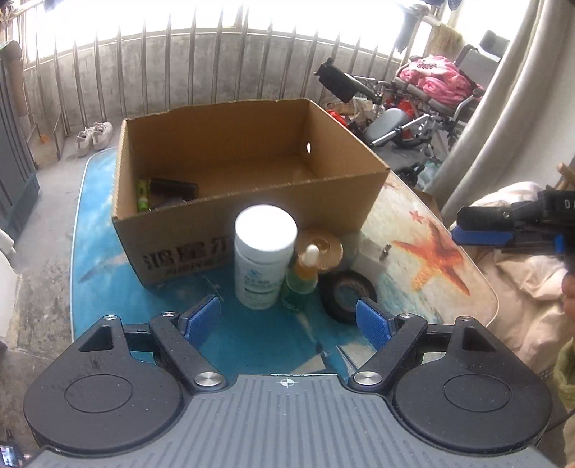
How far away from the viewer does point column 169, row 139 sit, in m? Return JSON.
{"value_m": 0.350}

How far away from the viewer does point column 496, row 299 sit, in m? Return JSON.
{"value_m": 0.336}

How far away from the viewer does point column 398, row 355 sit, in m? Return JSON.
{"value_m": 0.069}

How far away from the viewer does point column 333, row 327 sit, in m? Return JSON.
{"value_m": 0.275}

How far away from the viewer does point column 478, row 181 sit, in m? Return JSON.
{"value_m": 0.889}

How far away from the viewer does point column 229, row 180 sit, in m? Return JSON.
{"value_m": 0.398}

